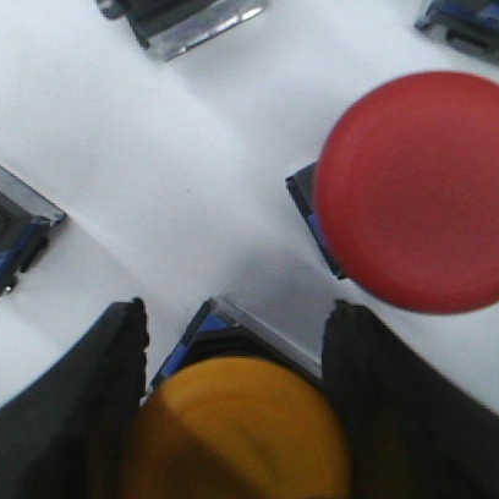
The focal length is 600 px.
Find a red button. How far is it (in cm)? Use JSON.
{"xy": [440, 191], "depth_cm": 9.2}
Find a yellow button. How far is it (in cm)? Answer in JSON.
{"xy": [232, 443], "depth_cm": 9.7}
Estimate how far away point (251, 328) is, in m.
0.14
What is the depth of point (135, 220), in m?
0.17
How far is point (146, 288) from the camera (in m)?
0.17
